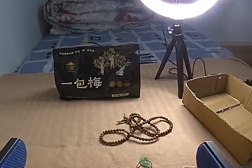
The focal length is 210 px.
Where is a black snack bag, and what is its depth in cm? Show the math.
Position in the image: (96, 77)
Edges: (53, 74), (140, 70)
Span in the image = sqrt((140 - 53)^2 + (74 - 70)^2) = 87 px
Physical span: about 23.6 cm
Depth = focal length * physical span / span in the image = 210 * 23.6 / 87 = 57.0 cm
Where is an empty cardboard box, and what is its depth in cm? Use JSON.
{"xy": [238, 114], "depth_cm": 46.4}
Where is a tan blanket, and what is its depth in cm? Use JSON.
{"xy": [47, 133], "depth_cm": 46.1}
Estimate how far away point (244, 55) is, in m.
1.673
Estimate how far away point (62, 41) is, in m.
1.166
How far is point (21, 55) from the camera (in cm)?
93.8
